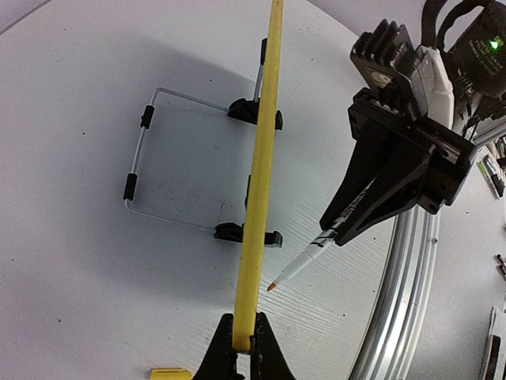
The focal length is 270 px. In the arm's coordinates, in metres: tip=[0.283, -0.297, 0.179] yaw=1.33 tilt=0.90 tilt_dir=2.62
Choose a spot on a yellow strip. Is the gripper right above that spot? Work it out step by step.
Yellow strip: at (250, 271)
Where the gripper would land: (188, 304)
Error right in the image ≈ -0.010 m (measured in the arm's xy plane; from this camera angle, the point appears right of the landing spot)
Error up in the image ≈ 0.017 m
Image right, in the arm's axes = (cos(yaw), sin(yaw)) = (cos(1.33), sin(1.33)) = (0.238, 0.971)
Image up, in the arm's axes = (-sin(yaw), cos(yaw)) = (-0.971, 0.238)
Move = error right × image right + error up × image up = -0.010 × (0.238, 0.971) + 0.017 × (-0.971, 0.238) = (-0.019, -0.006) m
Goal = tip + move = (0.283, -0.297) + (-0.019, -0.006) = (0.264, -0.303) m
Length of the move = √((-0.019)² + (-0.006)²) = 0.01992 m
Lined up (within 0.02 m)? 0.01992 < 0.02, so yes
